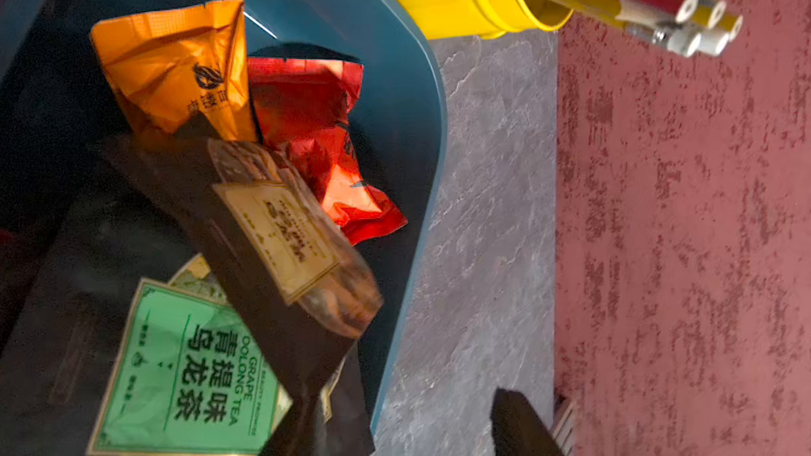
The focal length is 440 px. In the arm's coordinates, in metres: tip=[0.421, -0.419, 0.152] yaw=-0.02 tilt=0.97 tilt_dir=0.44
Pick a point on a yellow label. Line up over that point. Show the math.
Yellow label: pixel (276, 223)
Going straight down, the gripper lands at: (259, 338)
Error right in the picture ≈ 0.007 m
Error up in the picture ≈ 0.030 m
Picture right, in the arm's axes = (cos(yaw), sin(yaw)) = (cos(-0.02), sin(-0.02)) = (1.000, -0.020)
Picture up, in the arm's axes = (-sin(yaw), cos(yaw)) = (0.020, 1.000)
Move = error right * picture right + error up * picture up = 0.007 * (1.000, -0.020) + 0.030 * (0.020, 1.000) = (0.008, 0.030) m
New position = tip + move = (0.421, -0.419) + (0.008, 0.030) = (0.429, -0.389) m
Distance to move = sqrt(0.008^2 + 0.030^2) = 0.031 m
Already lined up (within 0.02 m)? 0.031 >= 0.02, so no
